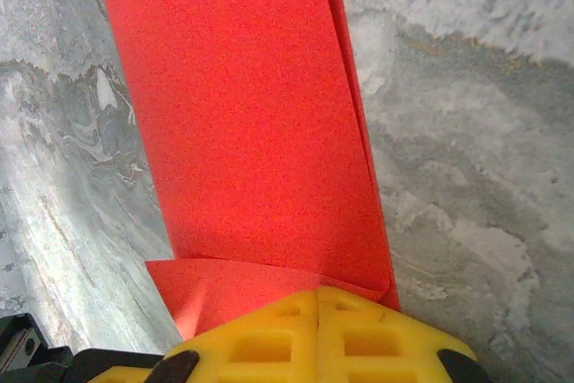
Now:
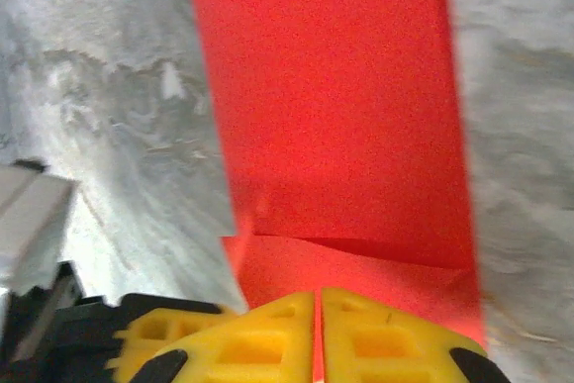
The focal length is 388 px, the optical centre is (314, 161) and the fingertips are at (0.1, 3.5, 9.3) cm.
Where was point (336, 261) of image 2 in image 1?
[263, 282]
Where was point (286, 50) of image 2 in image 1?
[196, 52]
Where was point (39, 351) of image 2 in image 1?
out of view
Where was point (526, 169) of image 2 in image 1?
[441, 179]
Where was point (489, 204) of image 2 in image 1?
[407, 220]
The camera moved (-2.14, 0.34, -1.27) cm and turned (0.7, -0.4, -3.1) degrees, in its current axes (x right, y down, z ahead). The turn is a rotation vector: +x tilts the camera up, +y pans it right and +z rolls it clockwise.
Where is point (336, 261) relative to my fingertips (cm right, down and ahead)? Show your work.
In image 1: (263, 282)
Lens distortion: small
With the camera's turn undone = (263, 282) rotated by (-0.7, 0.4, 3.1) degrees = (259, 284)
Shift in x = 259 − 336 = -77 px
Pixels from centre = 259 − 314 = -55 px
Depth = (focal length × move right − pixels from centre × move ahead) ÷ shift = (388 × (-2.14) − (-55) × (-1.27)) ÷ (-77) = (-830.32 − 69.85) ÷ (-77) = -900.17 ÷ (-77) = 11.7 cm
Right of the camera = (x − centre x) × depth ÷ focal length = (336 − 314) × 11.7 ÷ 388 = 0.7 cm
Down from the camera = (y − centre y) × depth ÷ focal length = (261 − 161) × 11.7 ÷ 388 = 3.0 cm
Offset = (right, down, depth) − fingertips = (0.7, 3.0, 11.7) − (0.1, 3.5, 9.3) = (0.6, -0.5, 2.4) cm
Would closing now pinch that exact spot? no
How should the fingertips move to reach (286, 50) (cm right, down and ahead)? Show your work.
In image 1: (196, 52)
Lens distortion: small
With the camera's turn undone = (196, 52) rotated by (-0.7, 0.4, 3.1) degrees = (205, 51)
Shift in x = 205 − 286 = -81 px
Pixels from centre = 205 − 314 = -109 px
Depth = (focal length × move right − pixels from centre × move ahead) ÷ shift = (388 × (-2.14) − (-109) × (-1.27)) ÷ (-81) = (-830.32 − 138.43) ÷ (-81) = -968.75 ÷ (-81) = 12.0 cm
Right of the camera = (x − centre x) × depth ÷ focal length = (286 − 314) × 12.0 ÷ 388 = -0.9 cm
Down from the camera = (y − centre y) × depth ÷ focal length = (50 − 161) × 12.0 ÷ 388 = -3.4 cm
Offset = (right, down, depth) − fingertips = (-0.9, -3.4, 12.0) − (0.1, 3.5, 9.3) = (-1.0, -6.9, 2.7) cm
Would closing now pinch that exact spot? no
